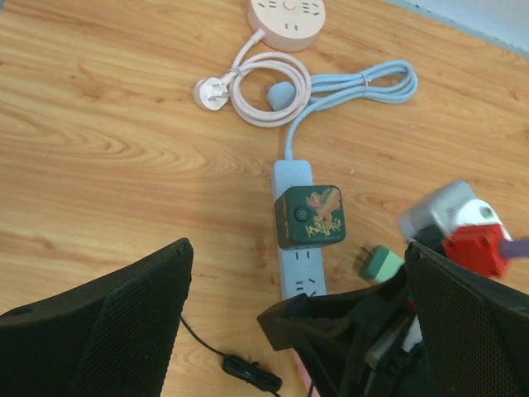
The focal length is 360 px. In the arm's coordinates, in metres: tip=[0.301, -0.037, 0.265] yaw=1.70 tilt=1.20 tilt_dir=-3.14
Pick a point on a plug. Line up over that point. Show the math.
Plug: at (210, 88)
Where the gripper would land: (225, 287)
Error right in the picture ~ -0.039 m
Error up in the picture ~ 0.214 m
Picture right, in the arm's axes = (cos(yaw), sin(yaw)) = (cos(1.70), sin(1.70)) = (-0.129, 0.992)
Picture up, in the arm's axes = (-sin(yaw), cos(yaw)) = (-0.992, -0.129)
Move = error right * picture right + error up * picture up = -0.039 * (-0.129, 0.992) + 0.214 * (-0.992, -0.129) = (-0.207, -0.066) m
New position = tip + move = (0.301, -0.037) + (-0.207, -0.066) = (0.094, -0.103) m
Distance to move = sqrt((-0.207)**2 + (-0.066)**2) = 0.217 m
Already lined up (within 0.02 m)? 0.217 >= 0.02, so no
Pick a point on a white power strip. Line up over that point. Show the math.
White power strip: at (302, 279)
Where the gripper would land: (225, 287)
Error right in the picture ~ 0.077 m
Error up in the picture ~ 0.010 m
Picture right, in the arm's axes = (cos(yaw), sin(yaw)) = (cos(1.70), sin(1.70)) = (-0.129, 0.992)
Picture up, in the arm's axes = (-sin(yaw), cos(yaw)) = (-0.992, -0.129)
Move = error right * picture right + error up * picture up = 0.077 * (-0.129, 0.992) + 0.010 * (-0.992, -0.129) = (-0.020, 0.075) m
New position = tip + move = (0.301, -0.037) + (-0.020, 0.075) = (0.281, 0.038) m
Distance to move = sqrt((-0.020)**2 + 0.075**2) = 0.078 m
Already lined up (within 0.02 m)? 0.078 >= 0.02, so no
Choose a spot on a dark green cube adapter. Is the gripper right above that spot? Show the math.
Dark green cube adapter: at (310, 218)
Where the gripper would land: (225, 287)
Error right in the picture ~ 0.063 m
Error up in the picture ~ 0.059 m
Picture right, in the arm's axes = (cos(yaw), sin(yaw)) = (cos(1.70), sin(1.70)) = (-0.129, 0.992)
Picture up, in the arm's axes = (-sin(yaw), cos(yaw)) = (-0.992, -0.129)
Move = error right * picture right + error up * picture up = 0.063 * (-0.129, 0.992) + 0.059 * (-0.992, -0.129) = (-0.067, 0.055) m
New position = tip + move = (0.301, -0.037) + (-0.067, 0.055) = (0.234, 0.018) m
Distance to move = sqrt((-0.067)**2 + 0.055**2) = 0.087 m
Lined up (within 0.02 m)? 0.087 >= 0.02, so no
